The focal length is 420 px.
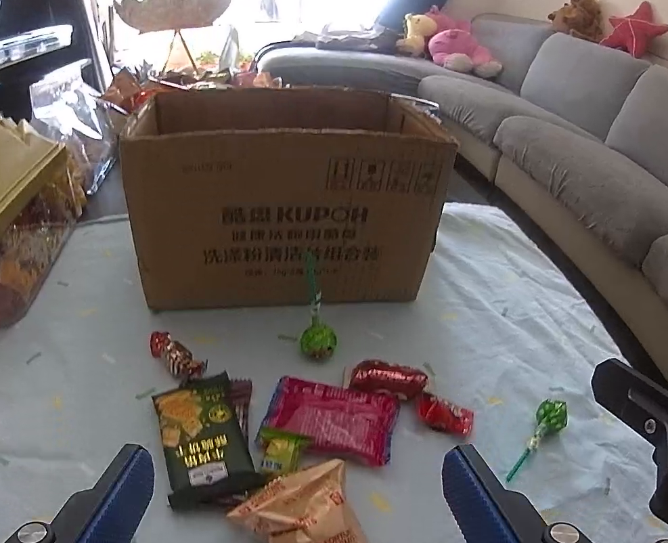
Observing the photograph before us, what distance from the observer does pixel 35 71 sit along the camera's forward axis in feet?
4.904

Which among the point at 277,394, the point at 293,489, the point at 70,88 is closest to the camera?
the point at 293,489

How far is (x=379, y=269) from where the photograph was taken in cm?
33.5

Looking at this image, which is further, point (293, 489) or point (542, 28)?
point (542, 28)

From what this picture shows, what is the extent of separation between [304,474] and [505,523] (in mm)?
148

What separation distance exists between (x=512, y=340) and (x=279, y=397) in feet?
0.688

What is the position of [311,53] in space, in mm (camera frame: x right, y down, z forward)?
(-85, -1069, 1828)

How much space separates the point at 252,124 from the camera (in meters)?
0.381

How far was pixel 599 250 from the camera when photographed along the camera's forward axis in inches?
35.82

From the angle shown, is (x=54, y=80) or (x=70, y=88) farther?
(x=70, y=88)

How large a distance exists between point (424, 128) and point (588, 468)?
29.4 centimetres

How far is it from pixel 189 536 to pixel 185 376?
0.109m

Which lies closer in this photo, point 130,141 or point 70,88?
point 130,141

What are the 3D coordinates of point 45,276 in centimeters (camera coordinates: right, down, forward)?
(-28.5, -0.5, 34.4)

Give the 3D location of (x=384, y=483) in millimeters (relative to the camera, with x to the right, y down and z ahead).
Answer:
(32, 123, 222)

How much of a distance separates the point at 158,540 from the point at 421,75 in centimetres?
206.0

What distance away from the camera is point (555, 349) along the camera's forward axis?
0.336 meters

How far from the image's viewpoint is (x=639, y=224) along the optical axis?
2.499ft

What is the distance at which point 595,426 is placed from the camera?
0.874 ft

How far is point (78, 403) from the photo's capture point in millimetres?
237

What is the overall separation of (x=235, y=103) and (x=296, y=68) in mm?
1629

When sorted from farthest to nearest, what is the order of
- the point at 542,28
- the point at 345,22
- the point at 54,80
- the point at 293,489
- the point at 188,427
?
the point at 345,22
the point at 542,28
the point at 54,80
the point at 188,427
the point at 293,489

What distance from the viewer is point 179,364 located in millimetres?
261
